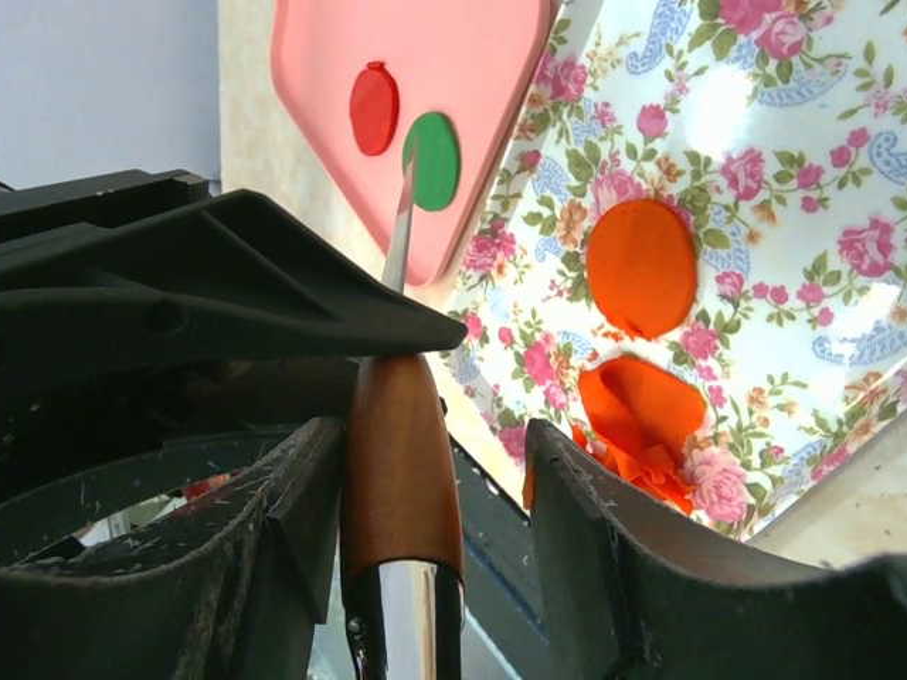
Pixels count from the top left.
Are you pointing at the pink board at pixel x=458, y=48 closely enough that the miss is under 0.72 inches? Answer in JSON. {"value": false}
How far forward of the tool tip is the pink board at pixel x=458, y=48, along the tool axis? Report lengths in inches. Answer in JSON. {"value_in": 11.4}
